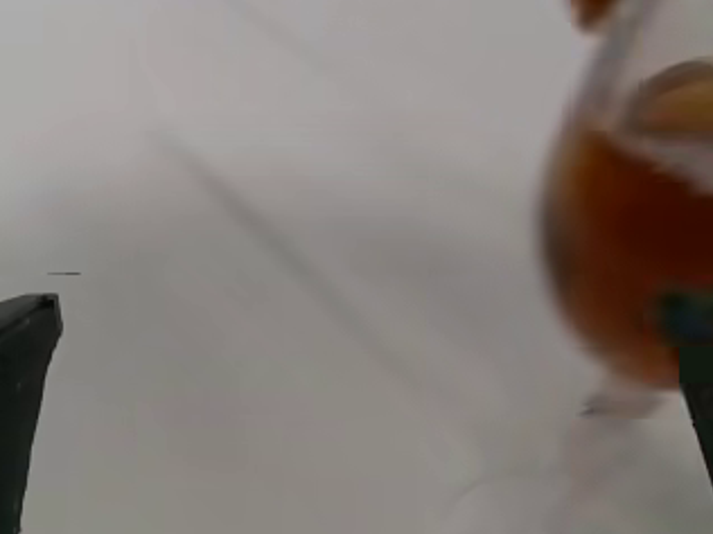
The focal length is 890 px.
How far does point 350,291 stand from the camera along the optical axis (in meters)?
0.354

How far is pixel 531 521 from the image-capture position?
10.93 inches

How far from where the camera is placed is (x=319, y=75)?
0.511 metres

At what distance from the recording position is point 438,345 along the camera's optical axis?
0.336 meters

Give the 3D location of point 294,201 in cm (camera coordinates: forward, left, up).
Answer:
(40.0, 2.8, 2.9)

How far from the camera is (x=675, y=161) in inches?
6.83

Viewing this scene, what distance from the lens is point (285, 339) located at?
0.327 meters

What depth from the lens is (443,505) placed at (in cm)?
27.7

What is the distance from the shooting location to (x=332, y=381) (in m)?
0.313

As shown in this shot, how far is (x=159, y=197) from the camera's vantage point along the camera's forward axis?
0.389m
